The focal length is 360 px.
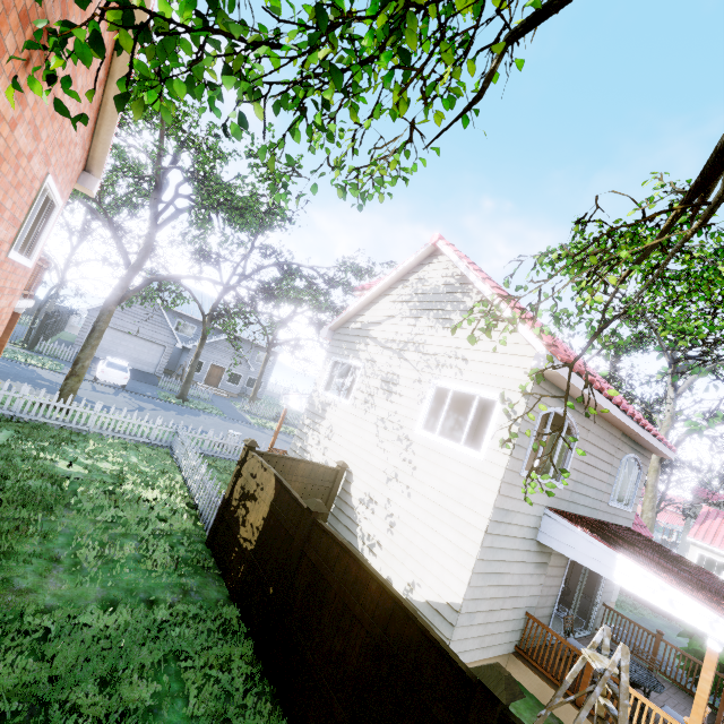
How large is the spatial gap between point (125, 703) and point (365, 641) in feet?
9.59

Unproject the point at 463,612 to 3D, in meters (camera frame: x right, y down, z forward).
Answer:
(1.86, 4.61, 6.66)

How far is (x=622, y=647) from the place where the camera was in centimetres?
545

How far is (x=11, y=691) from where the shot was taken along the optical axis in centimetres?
391

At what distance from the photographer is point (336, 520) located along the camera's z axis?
9.94 m

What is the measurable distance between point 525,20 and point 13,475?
461 inches

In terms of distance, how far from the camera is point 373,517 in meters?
8.96

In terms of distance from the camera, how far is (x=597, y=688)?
5383mm

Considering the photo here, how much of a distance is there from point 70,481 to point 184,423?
1127 cm

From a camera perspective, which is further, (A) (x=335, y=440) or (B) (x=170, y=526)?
(A) (x=335, y=440)

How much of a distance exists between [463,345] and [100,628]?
824 cm

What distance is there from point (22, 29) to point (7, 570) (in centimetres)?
701

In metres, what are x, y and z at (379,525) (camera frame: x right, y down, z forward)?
(0.42, 3.94, 8.73)

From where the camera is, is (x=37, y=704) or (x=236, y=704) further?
(x=236, y=704)

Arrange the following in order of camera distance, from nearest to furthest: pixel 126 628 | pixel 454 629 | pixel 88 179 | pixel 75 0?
pixel 75 0 → pixel 126 628 → pixel 454 629 → pixel 88 179

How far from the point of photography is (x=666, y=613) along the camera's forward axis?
1642cm

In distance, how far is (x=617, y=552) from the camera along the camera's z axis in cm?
681

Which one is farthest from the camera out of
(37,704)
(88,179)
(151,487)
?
(151,487)

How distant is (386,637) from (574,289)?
7.17 metres

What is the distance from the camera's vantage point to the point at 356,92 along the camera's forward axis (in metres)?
3.83

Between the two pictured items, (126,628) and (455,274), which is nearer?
(126,628)

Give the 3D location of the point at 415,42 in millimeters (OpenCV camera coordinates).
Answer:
(455, -2707, 3066)

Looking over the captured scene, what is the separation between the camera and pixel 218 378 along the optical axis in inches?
1441
